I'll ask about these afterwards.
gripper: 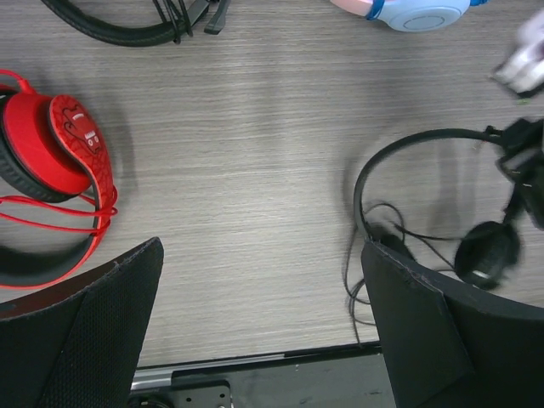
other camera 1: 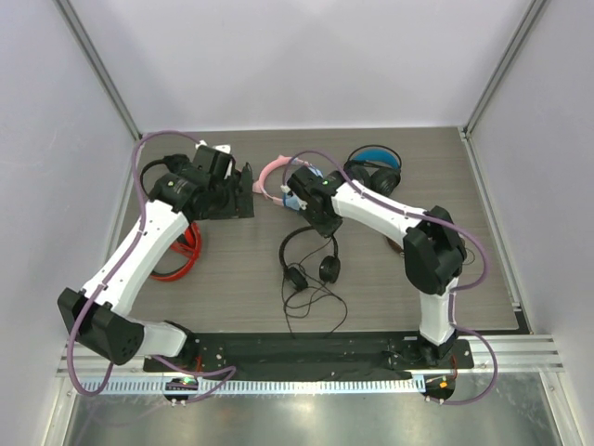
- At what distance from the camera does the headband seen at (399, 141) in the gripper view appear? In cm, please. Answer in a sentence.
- Measured from the camera, the headband seen at (399, 141) in the gripper view is 34.8 cm away.
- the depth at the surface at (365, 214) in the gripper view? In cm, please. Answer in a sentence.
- The depth of the surface at (365, 214) in the gripper view is 37.5 cm.
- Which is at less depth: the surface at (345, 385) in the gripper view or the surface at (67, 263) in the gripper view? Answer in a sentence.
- Of the surface at (345, 385) in the gripper view and the surface at (67, 263) in the gripper view, the shallower in depth is the surface at (67, 263) in the gripper view.
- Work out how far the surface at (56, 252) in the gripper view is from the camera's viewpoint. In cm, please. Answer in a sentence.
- Looking through the camera, the surface at (56, 252) in the gripper view is about 34.0 cm away.
